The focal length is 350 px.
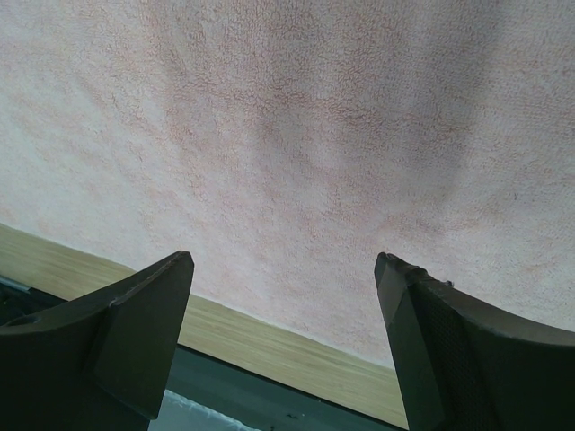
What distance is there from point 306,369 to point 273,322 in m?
0.057

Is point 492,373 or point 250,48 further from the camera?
point 250,48

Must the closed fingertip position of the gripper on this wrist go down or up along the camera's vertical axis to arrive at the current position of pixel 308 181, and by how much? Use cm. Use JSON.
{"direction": "up", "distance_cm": 3.6}

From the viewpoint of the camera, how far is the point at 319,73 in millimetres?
157

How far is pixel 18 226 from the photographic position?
358 millimetres

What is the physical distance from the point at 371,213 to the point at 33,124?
249 mm

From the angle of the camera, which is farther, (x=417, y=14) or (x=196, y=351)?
(x=196, y=351)

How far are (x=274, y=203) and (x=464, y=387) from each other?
149 mm

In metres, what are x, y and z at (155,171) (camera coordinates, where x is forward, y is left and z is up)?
(0.234, 0.089, 0.029)

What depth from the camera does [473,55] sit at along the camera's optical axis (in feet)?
0.433

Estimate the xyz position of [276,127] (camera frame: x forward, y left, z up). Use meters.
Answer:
(0.181, 0.006, 0.045)

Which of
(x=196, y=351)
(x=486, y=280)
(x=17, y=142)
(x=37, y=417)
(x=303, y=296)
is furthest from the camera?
(x=196, y=351)

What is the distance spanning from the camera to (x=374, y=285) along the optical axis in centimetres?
21.7

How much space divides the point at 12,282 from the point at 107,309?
0.486 meters

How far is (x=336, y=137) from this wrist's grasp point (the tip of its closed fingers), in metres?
0.065

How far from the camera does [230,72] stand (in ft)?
0.570

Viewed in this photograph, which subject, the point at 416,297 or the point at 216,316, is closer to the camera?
the point at 416,297

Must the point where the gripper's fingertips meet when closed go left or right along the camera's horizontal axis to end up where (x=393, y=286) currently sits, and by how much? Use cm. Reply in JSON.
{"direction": "right", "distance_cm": 4.0}

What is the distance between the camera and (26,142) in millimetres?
271

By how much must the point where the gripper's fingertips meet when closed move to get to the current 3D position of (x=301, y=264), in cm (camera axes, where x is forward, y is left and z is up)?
(8.1, -1.1, -1.4)

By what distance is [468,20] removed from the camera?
12.7 cm

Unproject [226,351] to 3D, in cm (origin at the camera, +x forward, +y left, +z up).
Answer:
(33.5, 5.9, -13.1)

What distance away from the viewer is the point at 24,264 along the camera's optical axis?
40.5 cm

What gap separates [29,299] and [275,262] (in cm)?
38.5

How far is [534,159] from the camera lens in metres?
0.144

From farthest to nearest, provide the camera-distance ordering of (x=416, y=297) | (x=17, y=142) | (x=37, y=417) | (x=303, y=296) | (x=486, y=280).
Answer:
(x=17, y=142)
(x=303, y=296)
(x=486, y=280)
(x=416, y=297)
(x=37, y=417)

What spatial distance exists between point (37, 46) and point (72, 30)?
0.116ft
